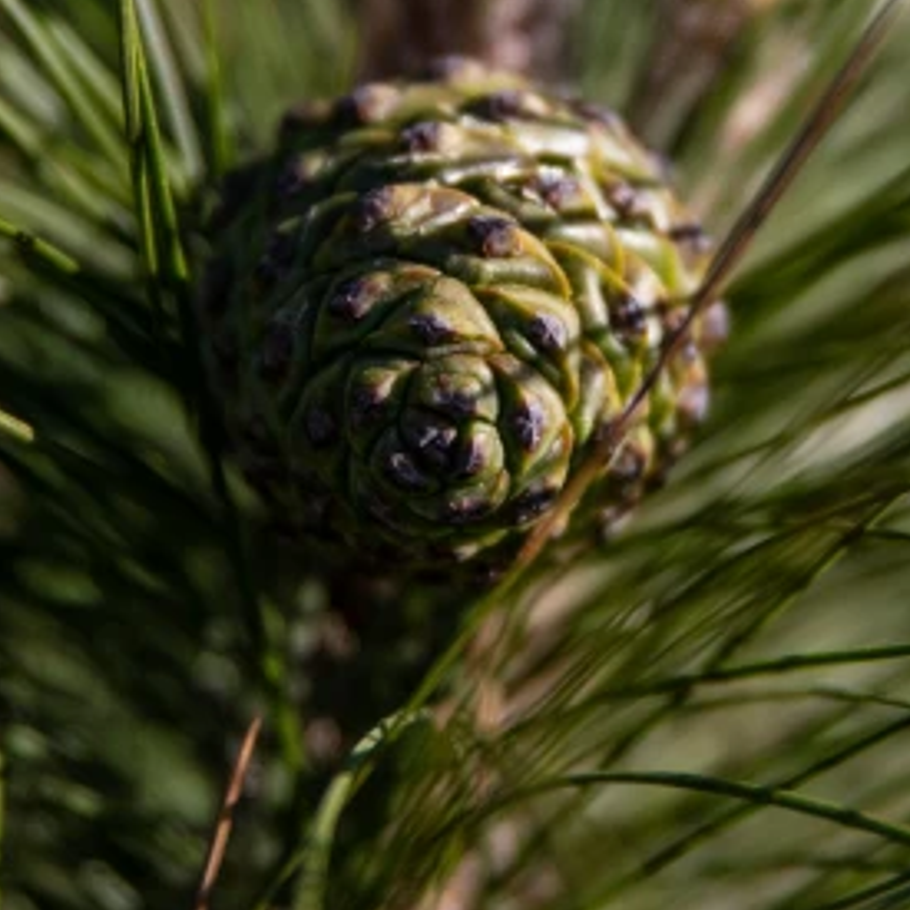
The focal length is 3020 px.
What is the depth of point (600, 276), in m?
0.213
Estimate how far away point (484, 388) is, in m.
0.205
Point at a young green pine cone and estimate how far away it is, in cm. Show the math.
Position in the image: (445, 322)
Opposite edges: (253, 488), (650, 157)
Size in the image = √((650 − 253)² + (488 − 157)²) = 517 px
Physical size ≈ 3.6 cm
Distance from the camera = focal length × physical size / size in the image = 3020 × 3.6 / 517 = 21.0 cm
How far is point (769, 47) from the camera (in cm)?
28.0
